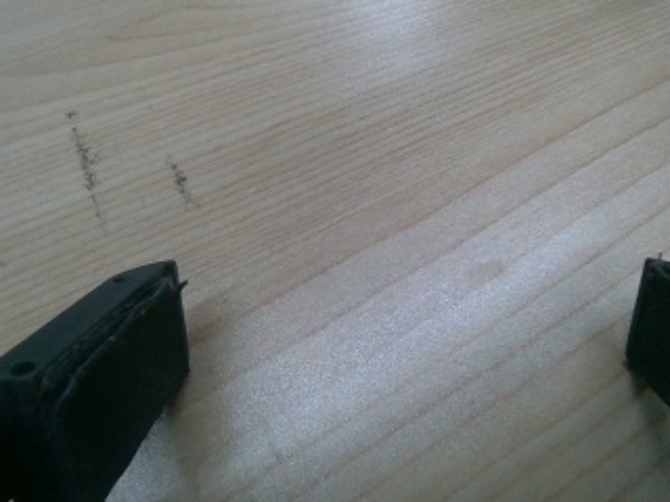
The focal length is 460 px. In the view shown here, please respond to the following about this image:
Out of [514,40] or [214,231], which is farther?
[514,40]

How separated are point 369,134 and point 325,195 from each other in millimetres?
23

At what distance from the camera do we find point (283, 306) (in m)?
0.108

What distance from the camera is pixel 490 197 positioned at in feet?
0.384

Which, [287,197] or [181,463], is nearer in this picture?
[181,463]

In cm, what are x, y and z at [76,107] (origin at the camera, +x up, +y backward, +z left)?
(4.2, -13.6, 7.5)

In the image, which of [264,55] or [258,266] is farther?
[264,55]

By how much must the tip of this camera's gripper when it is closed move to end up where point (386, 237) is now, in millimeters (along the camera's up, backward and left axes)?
(11, -1, 3)

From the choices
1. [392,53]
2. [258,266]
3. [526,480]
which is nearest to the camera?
[526,480]

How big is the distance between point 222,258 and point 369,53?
7.9cm

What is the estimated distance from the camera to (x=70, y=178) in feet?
0.412

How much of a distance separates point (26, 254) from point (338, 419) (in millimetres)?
87

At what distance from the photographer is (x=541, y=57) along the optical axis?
138 mm

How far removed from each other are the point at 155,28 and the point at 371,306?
116mm

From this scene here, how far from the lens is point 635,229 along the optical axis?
111 millimetres

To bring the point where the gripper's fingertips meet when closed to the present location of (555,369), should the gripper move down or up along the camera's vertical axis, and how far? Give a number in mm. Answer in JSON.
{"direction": "down", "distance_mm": 19}

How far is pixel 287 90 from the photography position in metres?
0.136

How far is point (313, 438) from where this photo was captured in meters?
0.095

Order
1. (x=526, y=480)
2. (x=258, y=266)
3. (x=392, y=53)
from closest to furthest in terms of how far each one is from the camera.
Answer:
(x=526, y=480) < (x=258, y=266) < (x=392, y=53)

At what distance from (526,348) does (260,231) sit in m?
0.069

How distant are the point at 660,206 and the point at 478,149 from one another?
4.9 cm

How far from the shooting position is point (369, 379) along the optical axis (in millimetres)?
99

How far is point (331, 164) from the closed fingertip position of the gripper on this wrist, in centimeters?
3.7

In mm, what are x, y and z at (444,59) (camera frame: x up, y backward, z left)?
(59, -139, -34)

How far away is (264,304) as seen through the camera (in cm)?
10.8

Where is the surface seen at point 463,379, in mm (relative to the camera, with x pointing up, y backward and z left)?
(-28, -98, -28)

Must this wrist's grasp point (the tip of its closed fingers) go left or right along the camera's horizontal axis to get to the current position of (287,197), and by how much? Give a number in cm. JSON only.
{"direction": "left", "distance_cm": 2.8}
